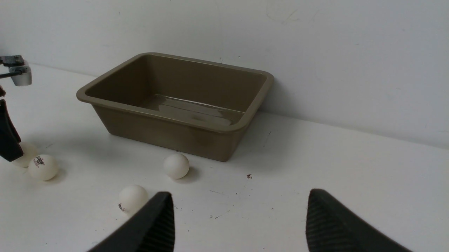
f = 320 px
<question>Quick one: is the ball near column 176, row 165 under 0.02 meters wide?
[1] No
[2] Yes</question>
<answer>[1] No</answer>
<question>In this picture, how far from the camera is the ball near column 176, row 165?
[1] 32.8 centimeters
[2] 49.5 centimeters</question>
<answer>[2] 49.5 centimeters</answer>
